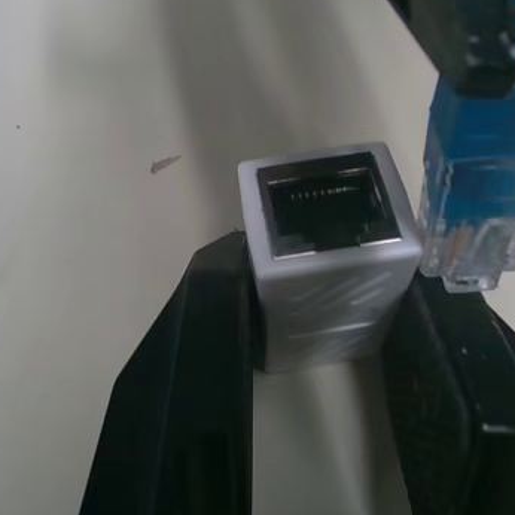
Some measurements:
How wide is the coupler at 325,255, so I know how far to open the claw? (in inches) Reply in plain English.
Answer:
The width of the coupler at 325,255 is 0.8 in.
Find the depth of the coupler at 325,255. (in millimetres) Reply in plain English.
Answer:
The distance between the lens and the coupler at 325,255 is 73 mm.
